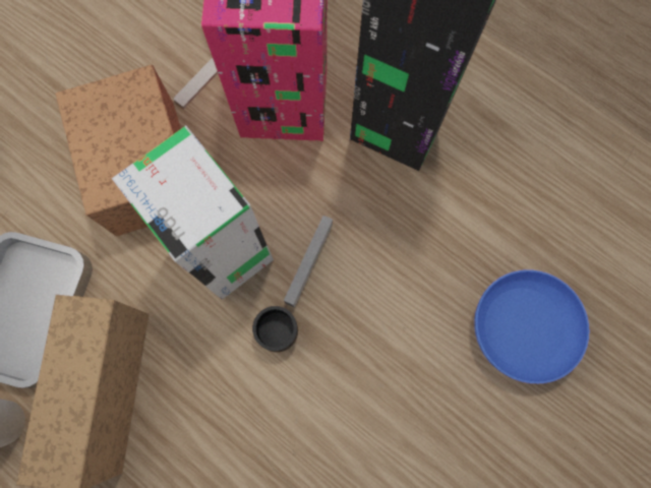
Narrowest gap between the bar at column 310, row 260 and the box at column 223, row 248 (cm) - 2.3cm
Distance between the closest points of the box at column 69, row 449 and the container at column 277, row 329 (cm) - 8.5cm
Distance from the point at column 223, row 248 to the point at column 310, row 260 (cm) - 10.9cm
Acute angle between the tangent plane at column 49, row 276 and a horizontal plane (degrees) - 0 degrees
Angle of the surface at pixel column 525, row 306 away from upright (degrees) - 90 degrees
